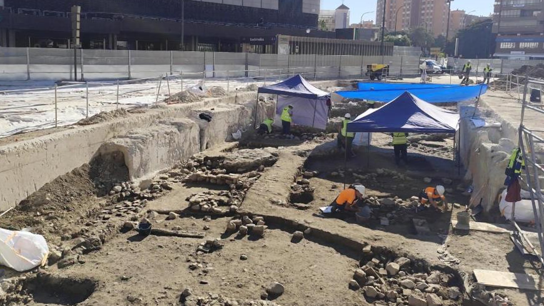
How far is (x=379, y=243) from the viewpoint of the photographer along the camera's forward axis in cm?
834

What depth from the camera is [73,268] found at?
731 centimetres

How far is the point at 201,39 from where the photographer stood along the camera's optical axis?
48457mm

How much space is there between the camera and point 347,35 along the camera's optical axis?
210 ft

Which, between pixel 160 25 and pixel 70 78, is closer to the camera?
pixel 70 78

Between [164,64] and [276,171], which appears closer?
[276,171]

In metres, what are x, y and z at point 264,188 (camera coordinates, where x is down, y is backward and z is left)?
(0.78, -10.87, 0.17)

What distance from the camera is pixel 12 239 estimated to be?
273 inches

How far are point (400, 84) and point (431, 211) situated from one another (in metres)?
12.6

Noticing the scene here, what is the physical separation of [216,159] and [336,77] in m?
25.1

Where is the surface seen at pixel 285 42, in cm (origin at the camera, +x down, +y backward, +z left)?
(-910, -4086, -110)

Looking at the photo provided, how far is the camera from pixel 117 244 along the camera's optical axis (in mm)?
8221

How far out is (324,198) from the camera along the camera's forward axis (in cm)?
1125

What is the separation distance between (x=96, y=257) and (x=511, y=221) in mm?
6956

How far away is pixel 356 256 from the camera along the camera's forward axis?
8242mm

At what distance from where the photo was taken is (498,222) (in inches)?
378

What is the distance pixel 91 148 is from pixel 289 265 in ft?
18.2

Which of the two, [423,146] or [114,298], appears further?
[423,146]

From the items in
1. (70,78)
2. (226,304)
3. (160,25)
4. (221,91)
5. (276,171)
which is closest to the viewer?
(226,304)

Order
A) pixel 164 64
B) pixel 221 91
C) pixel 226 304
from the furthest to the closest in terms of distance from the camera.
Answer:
pixel 164 64, pixel 221 91, pixel 226 304

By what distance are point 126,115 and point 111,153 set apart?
1.97 meters

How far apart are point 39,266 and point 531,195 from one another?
751cm

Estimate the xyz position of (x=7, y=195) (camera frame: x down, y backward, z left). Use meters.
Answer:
(0.72, -8.33, 4.47)
